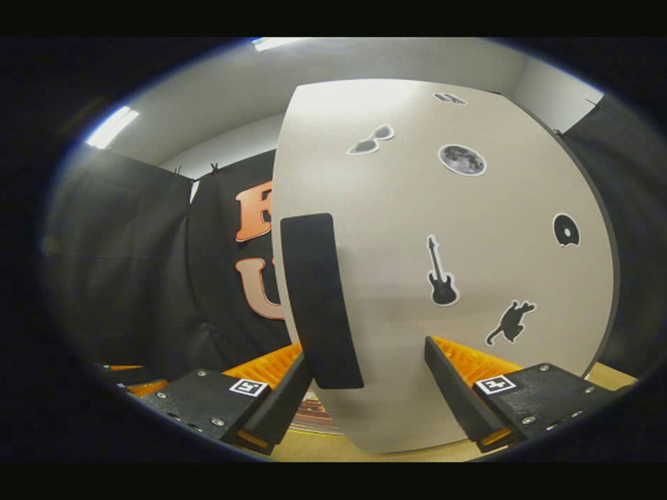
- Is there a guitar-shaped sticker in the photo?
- Yes, a guitar-shaped sticker is present in the photo.
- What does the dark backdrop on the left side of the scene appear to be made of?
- The dark backdrop appears to be made of fabric.
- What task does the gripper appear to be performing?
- The gripper appears to be reaching for a dark handle in order to open or close a door.
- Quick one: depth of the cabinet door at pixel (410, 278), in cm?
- 14.8cm
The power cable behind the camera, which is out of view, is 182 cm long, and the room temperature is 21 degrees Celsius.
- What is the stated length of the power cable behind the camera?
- The stated length of the power cable is 182 cm.
